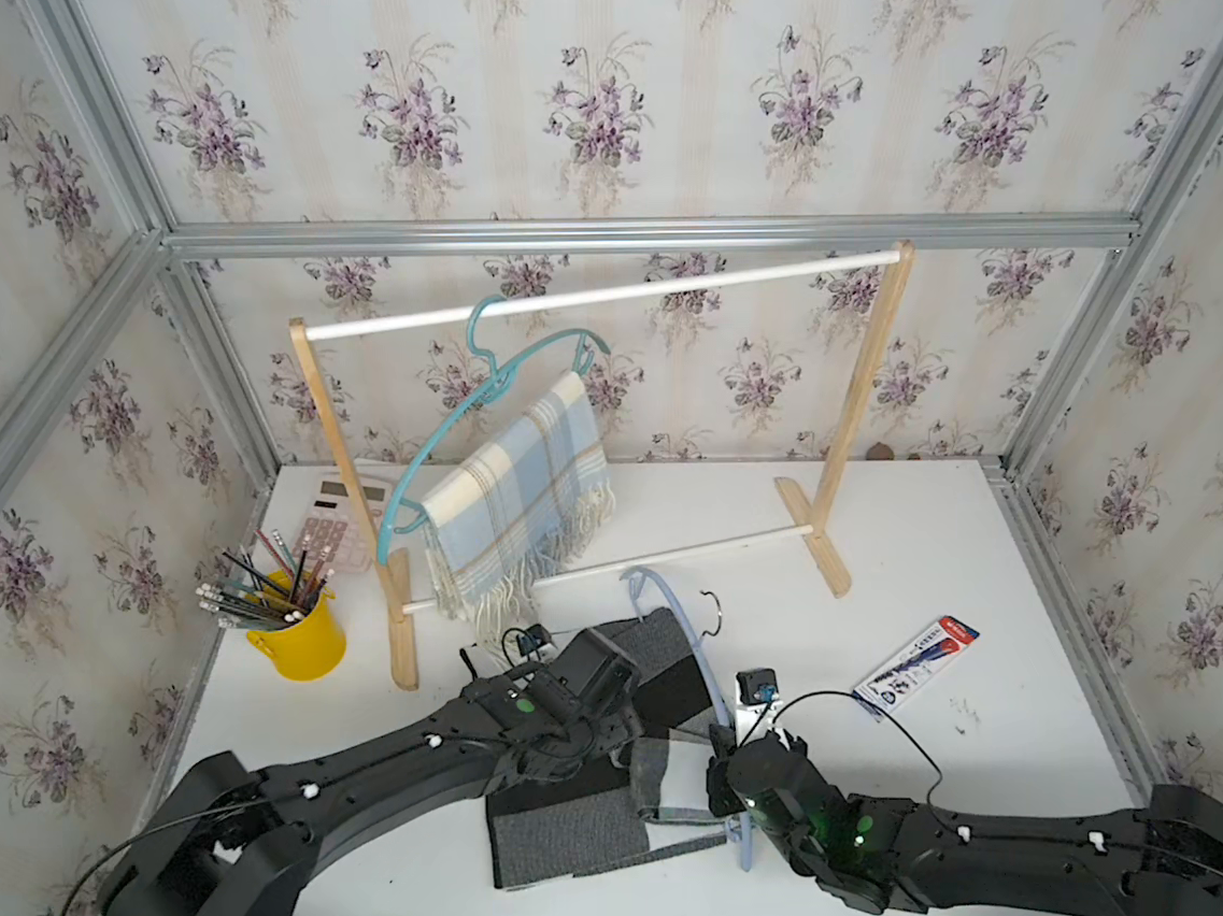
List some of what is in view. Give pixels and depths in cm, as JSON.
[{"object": "blue cream plaid scarf", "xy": [527, 513], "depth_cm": 91.5}, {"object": "yellow pen cup", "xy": [310, 647], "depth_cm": 92.6}, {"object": "red white blister package", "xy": [948, 638], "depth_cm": 101.0}, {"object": "wooden clothes rack", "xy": [820, 531], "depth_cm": 112.9}]
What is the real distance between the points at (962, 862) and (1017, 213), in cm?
80.3
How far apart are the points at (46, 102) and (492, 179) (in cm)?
45.0
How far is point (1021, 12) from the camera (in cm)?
81.5
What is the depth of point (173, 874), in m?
0.455
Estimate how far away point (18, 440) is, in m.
0.713
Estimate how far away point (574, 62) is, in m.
0.851
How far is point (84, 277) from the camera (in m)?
0.854
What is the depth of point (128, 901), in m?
0.448
